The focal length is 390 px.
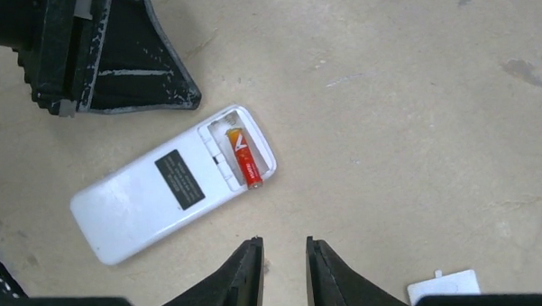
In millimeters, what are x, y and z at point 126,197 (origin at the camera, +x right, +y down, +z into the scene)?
(-93, 29, 256)

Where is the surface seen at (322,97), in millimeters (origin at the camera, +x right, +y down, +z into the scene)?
(36, -38, 271)

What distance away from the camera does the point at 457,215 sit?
0.869 feet

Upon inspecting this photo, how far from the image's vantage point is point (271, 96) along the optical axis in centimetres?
27.3

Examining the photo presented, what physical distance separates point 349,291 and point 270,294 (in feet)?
0.642

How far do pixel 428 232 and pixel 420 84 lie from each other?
10.4cm

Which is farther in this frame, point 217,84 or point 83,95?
point 217,84

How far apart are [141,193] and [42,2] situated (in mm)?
125

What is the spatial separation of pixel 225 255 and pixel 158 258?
4.6 cm

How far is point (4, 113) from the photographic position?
28.0 centimetres

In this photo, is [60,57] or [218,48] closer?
[60,57]

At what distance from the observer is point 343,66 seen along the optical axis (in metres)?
0.272

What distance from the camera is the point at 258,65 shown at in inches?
10.78

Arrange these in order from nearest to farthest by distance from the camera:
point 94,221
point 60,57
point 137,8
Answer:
point 60,57 → point 137,8 → point 94,221

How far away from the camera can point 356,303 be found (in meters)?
0.076

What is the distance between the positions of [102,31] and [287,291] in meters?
0.194

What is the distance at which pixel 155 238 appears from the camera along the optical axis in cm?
25.6

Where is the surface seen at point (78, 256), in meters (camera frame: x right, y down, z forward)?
(-0.133, 0.072, 0.274)

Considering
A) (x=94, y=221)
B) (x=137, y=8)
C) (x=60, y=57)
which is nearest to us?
(x=60, y=57)

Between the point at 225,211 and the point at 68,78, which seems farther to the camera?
the point at 225,211

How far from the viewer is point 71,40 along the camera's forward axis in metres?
0.175

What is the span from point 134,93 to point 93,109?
0.026m

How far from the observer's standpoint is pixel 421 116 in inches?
10.57
